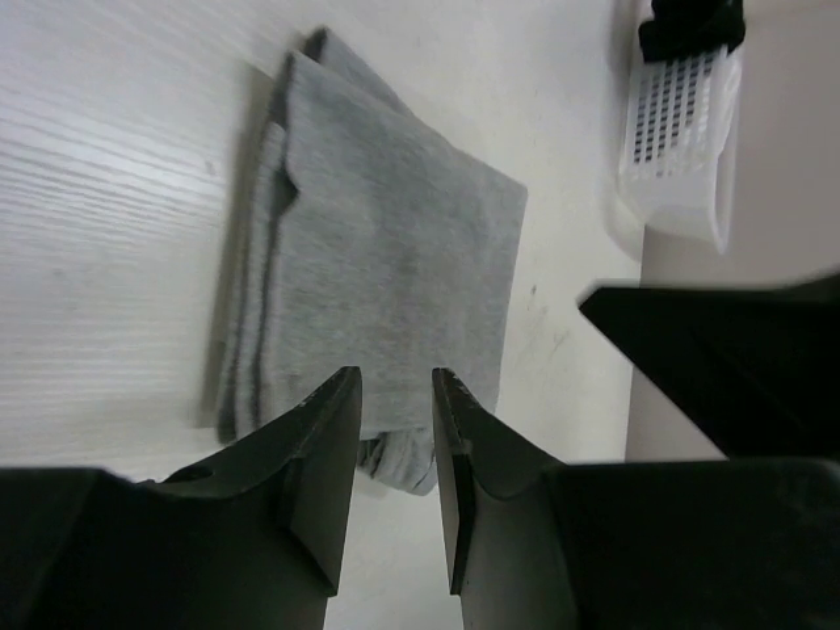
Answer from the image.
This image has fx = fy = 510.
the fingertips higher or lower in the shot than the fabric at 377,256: lower
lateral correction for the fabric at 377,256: left
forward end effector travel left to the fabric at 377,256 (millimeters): 98
